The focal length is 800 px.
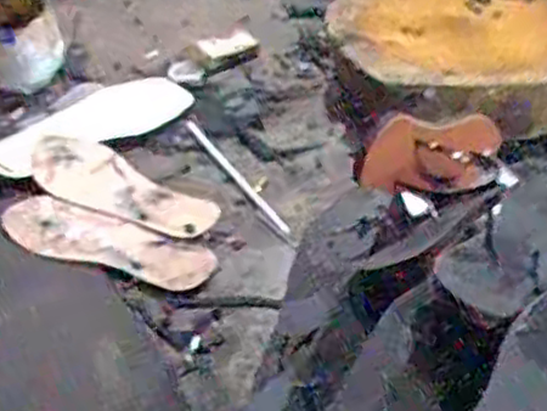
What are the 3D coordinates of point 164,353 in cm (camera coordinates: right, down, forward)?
(-10.0, 13.6, 74.5)

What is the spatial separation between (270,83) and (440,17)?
24.5 centimetres

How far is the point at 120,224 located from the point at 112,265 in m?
0.074

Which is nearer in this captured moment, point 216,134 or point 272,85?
point 216,134

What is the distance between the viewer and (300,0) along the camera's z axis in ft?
4.075

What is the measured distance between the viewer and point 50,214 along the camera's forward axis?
0.874m

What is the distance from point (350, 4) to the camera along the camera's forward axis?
1062 millimetres

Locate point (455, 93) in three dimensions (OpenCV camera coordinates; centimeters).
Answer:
(19.7, -12.2, 86.0)

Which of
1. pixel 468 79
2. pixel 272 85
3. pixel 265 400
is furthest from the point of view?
pixel 272 85

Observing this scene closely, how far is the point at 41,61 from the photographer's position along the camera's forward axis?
3.507 feet

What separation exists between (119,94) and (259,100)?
7.23 inches

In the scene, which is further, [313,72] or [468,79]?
[313,72]

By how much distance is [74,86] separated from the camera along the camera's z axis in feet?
3.688

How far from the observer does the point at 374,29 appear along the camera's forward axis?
106.4cm

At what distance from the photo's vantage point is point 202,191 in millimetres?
933

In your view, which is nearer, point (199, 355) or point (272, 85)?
point (199, 355)

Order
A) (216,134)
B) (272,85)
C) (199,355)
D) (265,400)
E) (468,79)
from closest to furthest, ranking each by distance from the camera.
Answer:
(265,400), (199,355), (468,79), (216,134), (272,85)

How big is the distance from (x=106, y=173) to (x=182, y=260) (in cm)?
17.7

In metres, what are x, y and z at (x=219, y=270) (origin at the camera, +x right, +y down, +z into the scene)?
(-0.054, 0.065, 0.810)

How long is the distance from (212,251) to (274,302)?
101 millimetres

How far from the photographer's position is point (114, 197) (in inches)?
35.69

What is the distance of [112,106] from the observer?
1.036m

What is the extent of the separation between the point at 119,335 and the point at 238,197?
225mm
